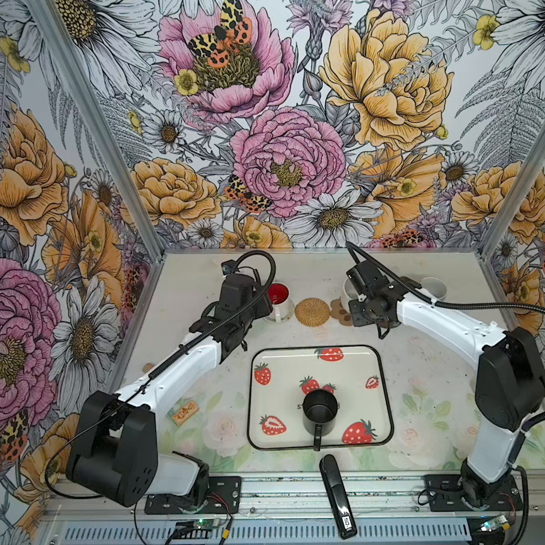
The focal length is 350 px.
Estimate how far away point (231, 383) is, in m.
0.924
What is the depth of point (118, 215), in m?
1.046
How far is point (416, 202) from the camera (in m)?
1.148
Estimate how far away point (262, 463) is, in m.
0.801
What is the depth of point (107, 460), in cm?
43.0
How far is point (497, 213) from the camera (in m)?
1.168
